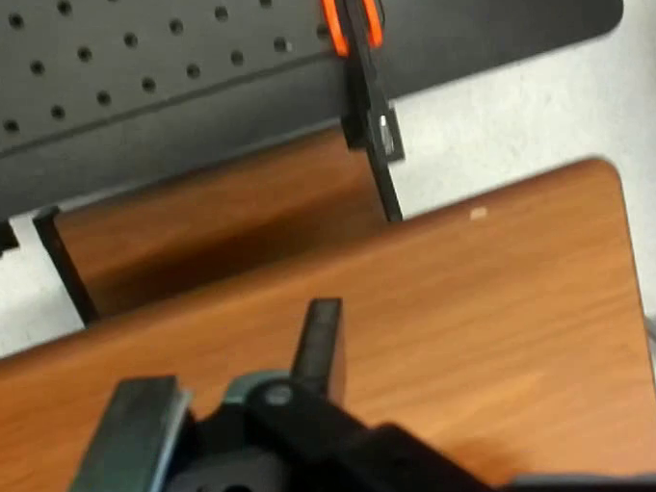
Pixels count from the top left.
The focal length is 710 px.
1. I'd like the distance from the camera to the spot at 501,145. In centimetres, please.
~119.1 centimeters
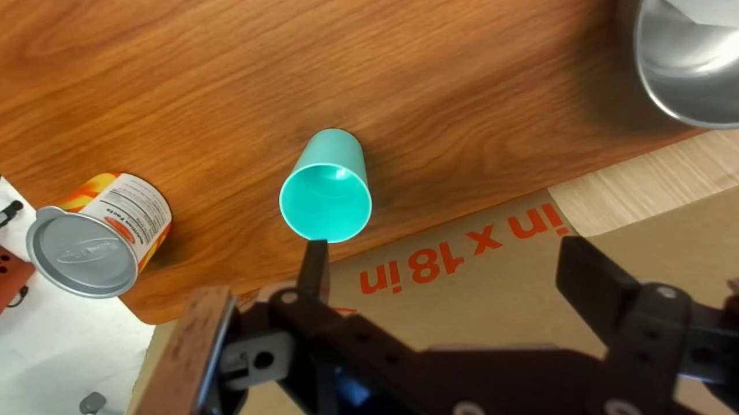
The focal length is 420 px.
2. I'd like the distance from the camera to the spot at 294,20. In centimetres, please.
~24.0 centimeters
